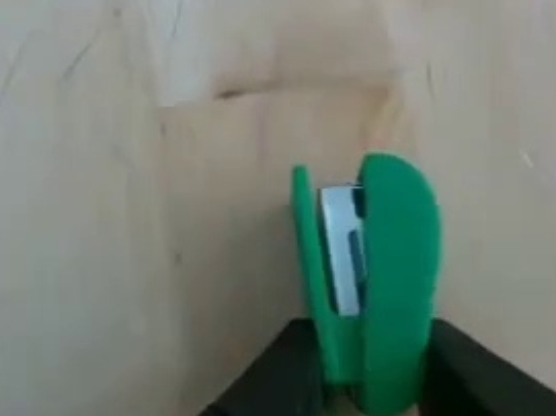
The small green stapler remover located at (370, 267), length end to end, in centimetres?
3.7 centimetres
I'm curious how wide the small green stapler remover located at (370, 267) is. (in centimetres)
1.9 centimetres
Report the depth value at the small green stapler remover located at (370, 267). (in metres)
0.096 metres
